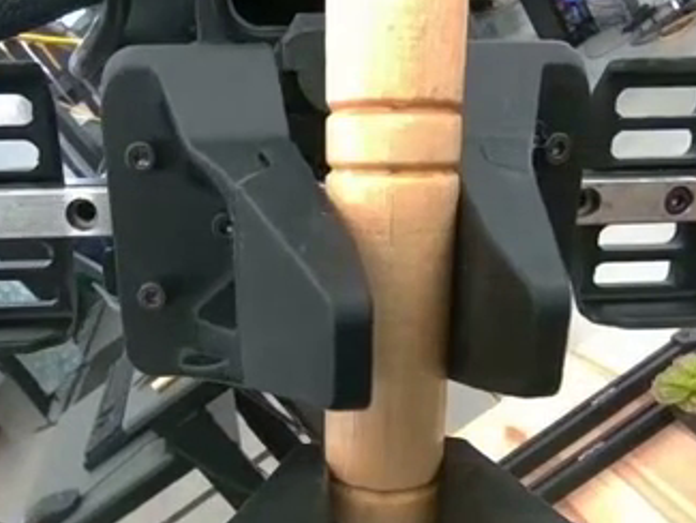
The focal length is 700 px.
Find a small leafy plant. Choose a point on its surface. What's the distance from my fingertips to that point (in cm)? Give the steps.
Where the fingertips would meet: pixel (373, 472), depth ≈ 10.9 cm
Small leafy plant: pixel (686, 389), depth ≈ 56.1 cm
Forward = object depth - fingertip depth = 56.1 - 10.9 = 45.2 cm
Right of the fingertips ≈ 29.9 cm
Down from the fingertips ≈ 1.0 cm
Total distance = √(forward² + right² + down²) = √(45.2² + 29.9² + 1.0²) = 54.2 cm
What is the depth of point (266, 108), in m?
0.110
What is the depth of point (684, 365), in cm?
57.7
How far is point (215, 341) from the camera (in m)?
0.129
